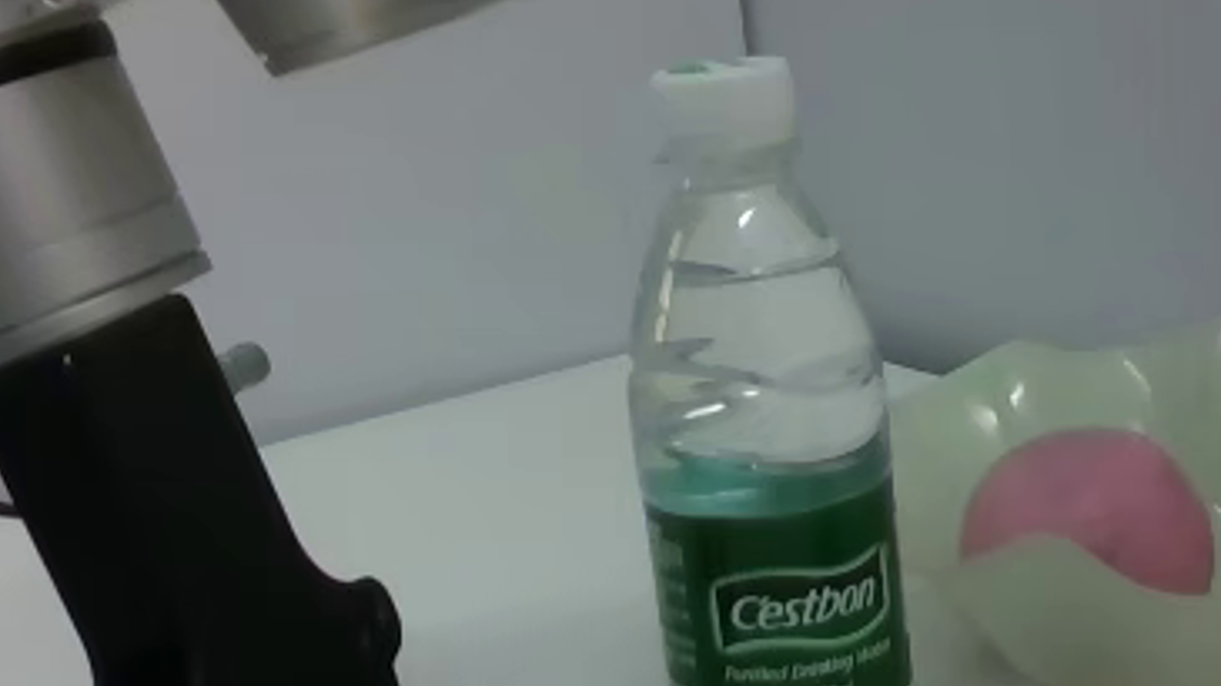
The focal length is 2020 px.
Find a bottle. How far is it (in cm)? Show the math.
Position in the image: (771, 496)
Edges: (634, 461), (886, 435)
Apparent size = √((886 − 634)² + (461 − 435)²) = 253 px
Actual size ≈ 5.8 cm
Depth = focal length × actual size ÷ apparent size = 2020 × 5.8 ÷ 253 = 46.3 cm
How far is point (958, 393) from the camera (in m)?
0.640
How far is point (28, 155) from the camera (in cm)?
34.1
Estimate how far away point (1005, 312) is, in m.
0.834
